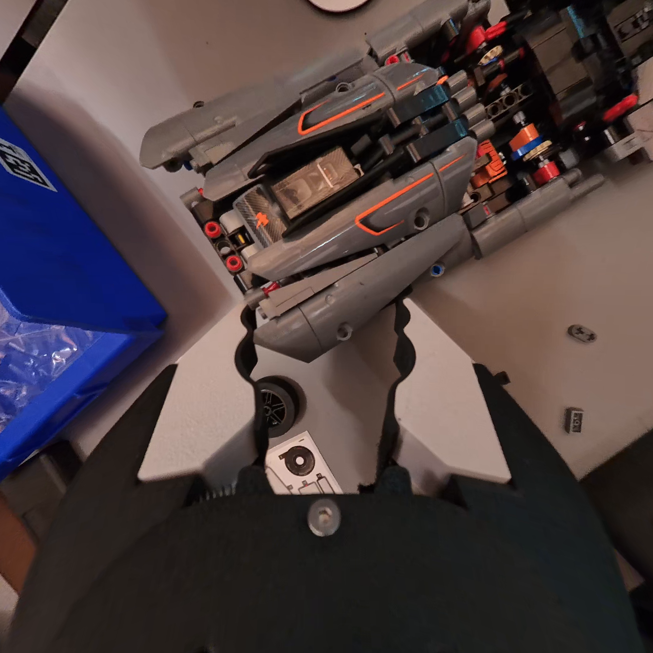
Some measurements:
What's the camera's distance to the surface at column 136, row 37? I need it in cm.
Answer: About 19.7 cm
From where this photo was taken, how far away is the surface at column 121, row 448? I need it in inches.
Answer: About 2.5 in
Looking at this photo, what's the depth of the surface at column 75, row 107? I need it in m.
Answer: About 0.208 m
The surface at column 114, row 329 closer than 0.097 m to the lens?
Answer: No
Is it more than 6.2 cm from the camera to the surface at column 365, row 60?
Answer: Yes
